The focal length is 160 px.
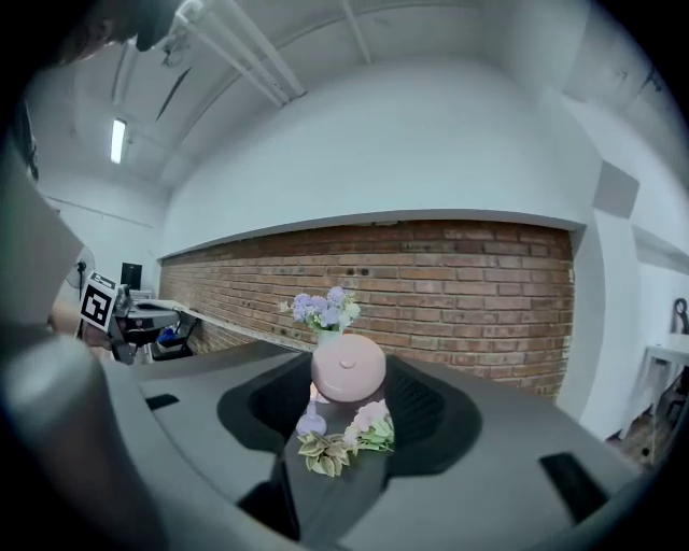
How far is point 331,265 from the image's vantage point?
808 millimetres

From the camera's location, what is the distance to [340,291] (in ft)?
1.498

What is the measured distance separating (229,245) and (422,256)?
1413 millimetres

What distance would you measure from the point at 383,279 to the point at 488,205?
0.518m

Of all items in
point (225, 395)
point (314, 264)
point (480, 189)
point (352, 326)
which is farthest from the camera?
point (314, 264)

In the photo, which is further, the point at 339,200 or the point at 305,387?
the point at 339,200

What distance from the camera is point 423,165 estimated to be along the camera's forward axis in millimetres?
559

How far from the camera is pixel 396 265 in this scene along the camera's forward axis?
69.5cm

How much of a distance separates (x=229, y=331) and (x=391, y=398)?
55.38 inches

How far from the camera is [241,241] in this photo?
1104 millimetres

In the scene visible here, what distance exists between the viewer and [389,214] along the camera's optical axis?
0.626 metres

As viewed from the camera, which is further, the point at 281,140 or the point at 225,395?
the point at 281,140

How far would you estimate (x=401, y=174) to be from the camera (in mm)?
589

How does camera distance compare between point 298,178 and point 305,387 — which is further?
point 298,178

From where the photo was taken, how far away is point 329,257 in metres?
0.814

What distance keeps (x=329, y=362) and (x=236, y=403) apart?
2.38 inches

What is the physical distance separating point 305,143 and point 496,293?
1270 mm

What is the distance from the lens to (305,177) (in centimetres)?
76.8

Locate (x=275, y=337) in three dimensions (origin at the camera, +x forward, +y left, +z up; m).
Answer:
(0.885, 0.440, -0.363)

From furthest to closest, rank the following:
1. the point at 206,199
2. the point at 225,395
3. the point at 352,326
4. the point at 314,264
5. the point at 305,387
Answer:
the point at 206,199 → the point at 314,264 → the point at 352,326 → the point at 305,387 → the point at 225,395

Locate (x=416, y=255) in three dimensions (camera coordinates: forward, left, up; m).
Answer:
(0.669, -0.291, 0.091)

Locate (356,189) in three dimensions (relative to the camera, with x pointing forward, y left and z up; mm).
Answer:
(653, -34, 376)

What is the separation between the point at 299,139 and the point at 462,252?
3.709 ft
